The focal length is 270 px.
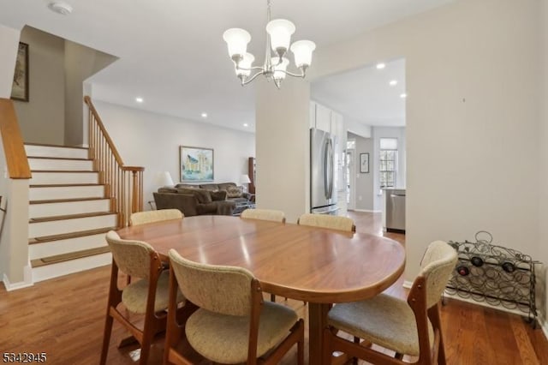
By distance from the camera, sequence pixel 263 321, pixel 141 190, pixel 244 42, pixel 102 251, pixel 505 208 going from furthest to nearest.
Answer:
pixel 141 190
pixel 102 251
pixel 505 208
pixel 244 42
pixel 263 321

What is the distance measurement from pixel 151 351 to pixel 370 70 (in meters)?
3.97

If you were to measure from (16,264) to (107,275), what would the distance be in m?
0.78

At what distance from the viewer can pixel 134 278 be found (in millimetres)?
2738

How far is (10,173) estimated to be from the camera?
256cm

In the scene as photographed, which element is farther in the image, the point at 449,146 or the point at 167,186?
the point at 167,186

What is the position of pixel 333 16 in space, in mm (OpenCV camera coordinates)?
(577, -1606, 2574)

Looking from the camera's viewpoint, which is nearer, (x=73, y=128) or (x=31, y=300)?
(x=31, y=300)

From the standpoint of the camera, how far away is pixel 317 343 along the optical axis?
123 cm

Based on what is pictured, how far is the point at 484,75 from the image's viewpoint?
221cm

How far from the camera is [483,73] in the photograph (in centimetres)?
221

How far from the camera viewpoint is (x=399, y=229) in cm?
521

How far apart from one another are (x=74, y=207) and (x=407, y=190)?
13.6 feet

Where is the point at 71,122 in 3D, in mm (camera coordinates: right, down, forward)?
(-4071, -1196, 5340)

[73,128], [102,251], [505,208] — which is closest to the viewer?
[505,208]

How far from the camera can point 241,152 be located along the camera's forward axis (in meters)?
9.05

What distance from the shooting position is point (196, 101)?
5617mm

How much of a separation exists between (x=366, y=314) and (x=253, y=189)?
803 cm

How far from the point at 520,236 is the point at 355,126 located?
518 cm

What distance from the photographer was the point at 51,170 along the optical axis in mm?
3996

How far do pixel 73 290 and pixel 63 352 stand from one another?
3.54ft

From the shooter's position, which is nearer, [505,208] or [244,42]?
[244,42]

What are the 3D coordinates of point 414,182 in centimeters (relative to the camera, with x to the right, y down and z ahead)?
(137, 0, 258)
